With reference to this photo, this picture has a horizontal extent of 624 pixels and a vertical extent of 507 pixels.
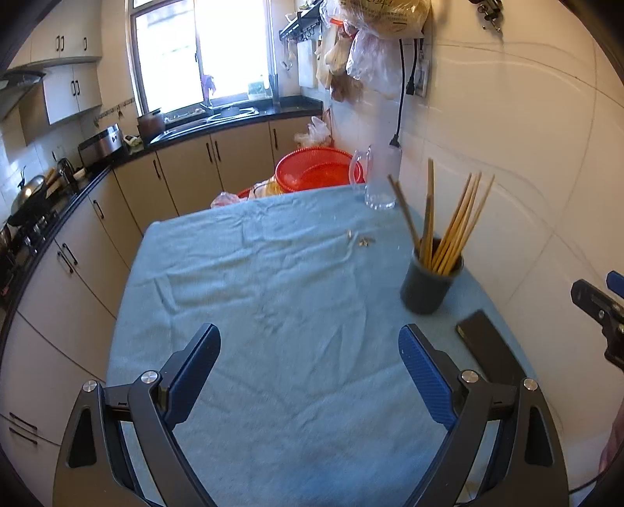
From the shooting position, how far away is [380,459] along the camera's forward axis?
204mm

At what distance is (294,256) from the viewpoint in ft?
1.510

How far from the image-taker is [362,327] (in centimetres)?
34.7

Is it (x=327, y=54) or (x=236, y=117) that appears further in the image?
(x=236, y=117)

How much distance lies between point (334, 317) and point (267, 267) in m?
0.158

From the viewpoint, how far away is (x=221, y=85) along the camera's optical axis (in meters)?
1.464

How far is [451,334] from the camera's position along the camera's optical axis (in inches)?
12.68

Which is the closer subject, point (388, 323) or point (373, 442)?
point (373, 442)

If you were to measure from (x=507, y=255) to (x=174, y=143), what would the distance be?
64.90 inches

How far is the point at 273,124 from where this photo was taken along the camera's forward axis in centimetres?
129.6

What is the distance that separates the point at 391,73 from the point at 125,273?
1.702m

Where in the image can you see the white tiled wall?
(527, 156)

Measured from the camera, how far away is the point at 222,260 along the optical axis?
0.458 metres

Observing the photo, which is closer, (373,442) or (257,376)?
(373,442)

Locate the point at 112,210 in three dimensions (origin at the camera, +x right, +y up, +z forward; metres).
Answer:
(-1.244, 0.313, 1.112)

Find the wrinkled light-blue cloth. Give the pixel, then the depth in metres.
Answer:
[253, 296], 0.394 metres

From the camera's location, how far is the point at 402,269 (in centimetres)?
42.8

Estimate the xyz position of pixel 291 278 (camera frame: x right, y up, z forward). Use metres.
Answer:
(-0.032, -0.032, 0.422)

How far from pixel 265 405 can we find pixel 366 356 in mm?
154
